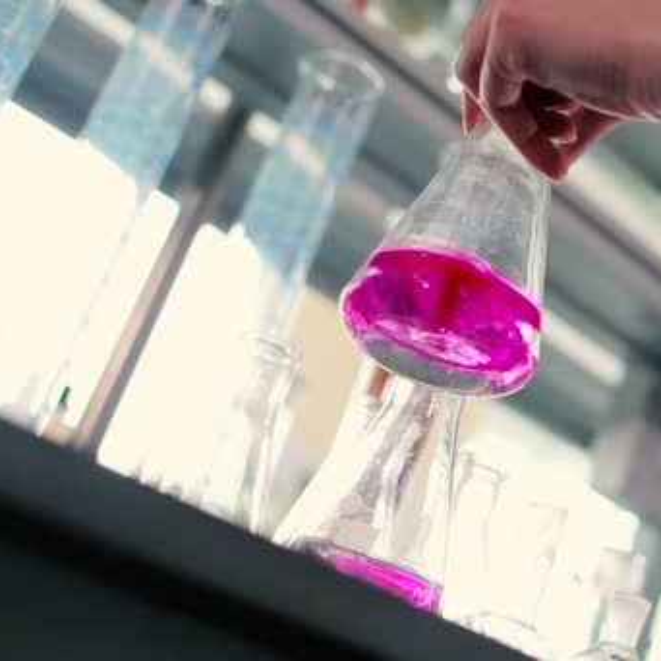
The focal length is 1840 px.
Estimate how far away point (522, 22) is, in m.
0.76
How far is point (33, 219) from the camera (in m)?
1.09
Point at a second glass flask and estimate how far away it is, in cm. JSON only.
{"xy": [460, 277], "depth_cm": 81.8}
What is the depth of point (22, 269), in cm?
107.7
